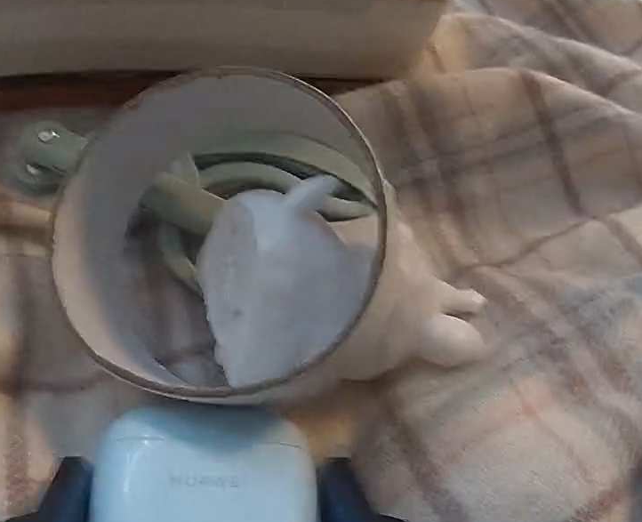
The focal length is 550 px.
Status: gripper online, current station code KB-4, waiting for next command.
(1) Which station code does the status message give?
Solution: The station code is KB-4.
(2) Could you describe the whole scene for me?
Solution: A soft, wrinkled plaid cloth in beige and brown covers most of the surface, with a pale object running along the top edge. In the middle is a white item with a round rim and small rounded bumps on its right side, and grey-green loops show inside the rim. At the bottom, a pale bluish-white case sits between two dark gripper fingers.
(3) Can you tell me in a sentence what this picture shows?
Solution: A white, round-rimmed object with a smaller white shape and grey-green loops visible inside its rim sits on plaid cloth, with a pale case between dark gripper fingers below it.
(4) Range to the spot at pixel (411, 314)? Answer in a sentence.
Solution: The spot at pixel (411, 314) is at a depth of 13.8 cm.
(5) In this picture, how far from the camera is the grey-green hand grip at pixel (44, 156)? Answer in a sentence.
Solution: The depth of the grey-green hand grip at pixel (44, 156) is 15.3 cm.
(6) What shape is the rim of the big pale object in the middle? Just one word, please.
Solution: Round
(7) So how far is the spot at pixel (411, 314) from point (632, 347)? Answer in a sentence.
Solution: The Euclidean distance from the spot at pixel (411, 314) to point (632, 347) measures 6.3 cm.
